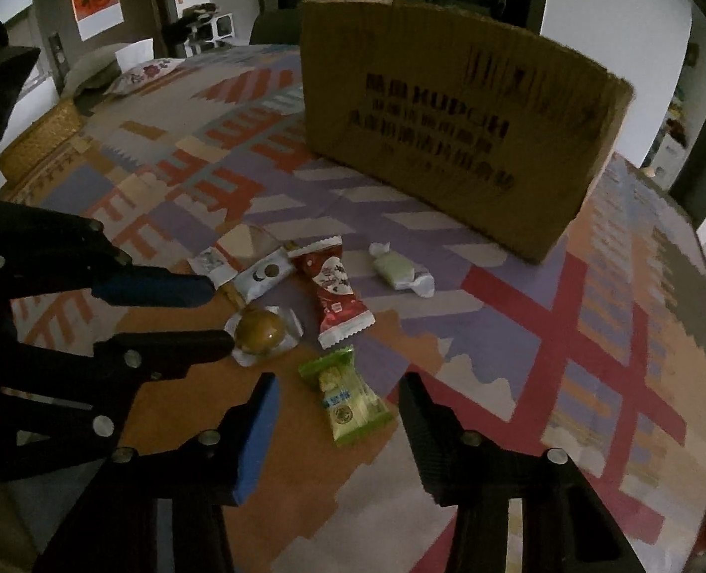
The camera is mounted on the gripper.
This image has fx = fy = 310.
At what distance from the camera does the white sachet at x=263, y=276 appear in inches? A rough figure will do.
7 in.
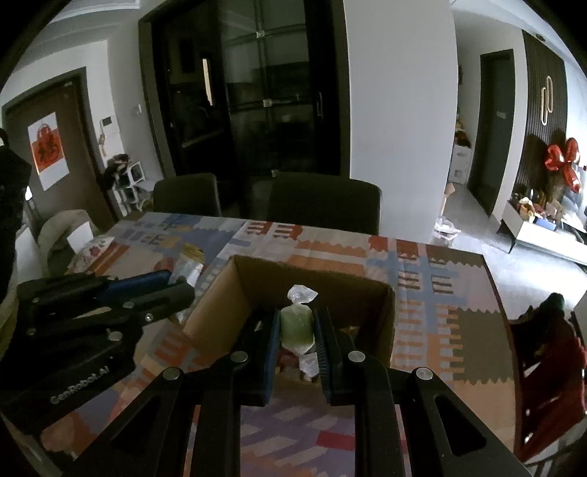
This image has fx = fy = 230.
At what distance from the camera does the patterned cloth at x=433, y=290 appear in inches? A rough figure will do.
17 in.
